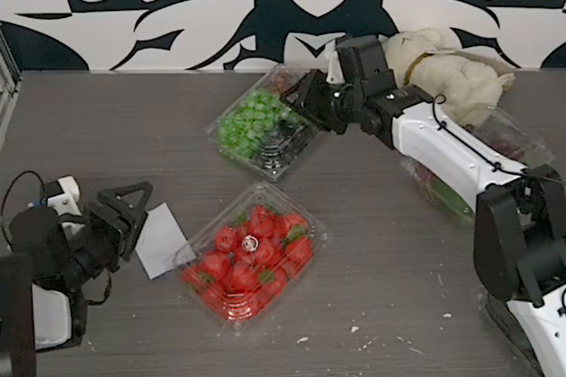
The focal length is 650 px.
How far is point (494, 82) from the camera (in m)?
1.09
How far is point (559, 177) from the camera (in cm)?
66.8
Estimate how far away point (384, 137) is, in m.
0.82
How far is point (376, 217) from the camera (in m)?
1.03
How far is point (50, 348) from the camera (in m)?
0.71
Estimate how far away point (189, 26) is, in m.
1.19
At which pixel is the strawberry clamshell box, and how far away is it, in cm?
(263, 250), 90.7 cm
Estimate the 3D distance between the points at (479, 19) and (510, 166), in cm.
56.5
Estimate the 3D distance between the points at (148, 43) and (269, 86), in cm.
26.4
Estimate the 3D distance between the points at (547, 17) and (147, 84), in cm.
75.6
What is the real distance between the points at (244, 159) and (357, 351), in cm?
34.2
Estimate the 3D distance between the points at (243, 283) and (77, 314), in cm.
23.3
